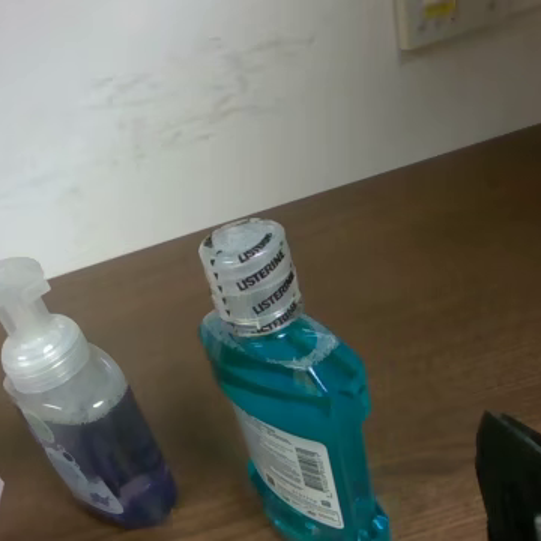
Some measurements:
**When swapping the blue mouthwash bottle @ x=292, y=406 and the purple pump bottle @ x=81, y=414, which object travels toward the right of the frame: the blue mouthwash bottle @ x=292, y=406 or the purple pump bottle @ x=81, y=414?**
The purple pump bottle

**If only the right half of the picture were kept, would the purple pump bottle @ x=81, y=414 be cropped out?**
Yes

